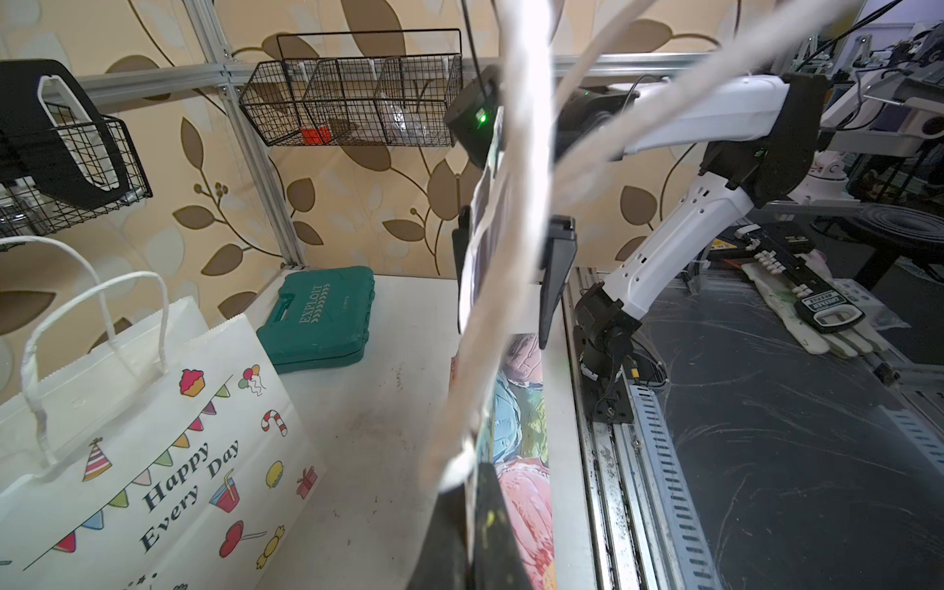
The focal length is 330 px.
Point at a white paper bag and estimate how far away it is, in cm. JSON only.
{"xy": [172, 505], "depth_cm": 26.9}
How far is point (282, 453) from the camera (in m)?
0.38
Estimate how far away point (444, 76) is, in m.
0.61
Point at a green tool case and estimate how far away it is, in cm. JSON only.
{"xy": [312, 335], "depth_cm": 58.4}
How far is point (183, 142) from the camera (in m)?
0.62
